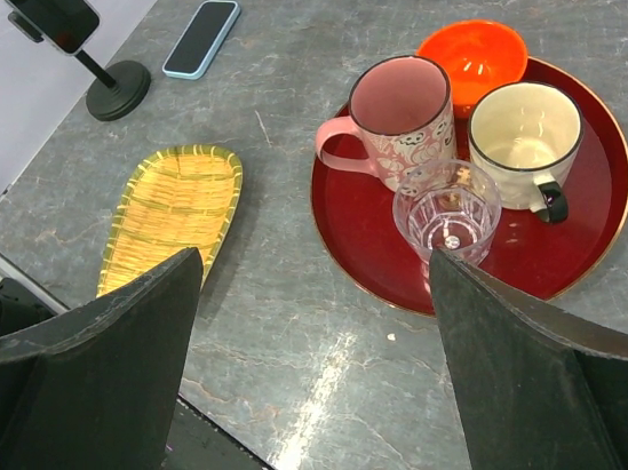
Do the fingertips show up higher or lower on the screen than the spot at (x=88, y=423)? higher
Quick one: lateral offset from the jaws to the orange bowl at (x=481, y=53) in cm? right 17 centimeters
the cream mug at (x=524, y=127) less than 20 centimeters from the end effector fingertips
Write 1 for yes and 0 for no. 0
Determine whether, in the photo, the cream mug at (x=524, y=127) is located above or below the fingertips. above
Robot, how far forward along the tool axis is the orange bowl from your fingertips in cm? 34 centimeters
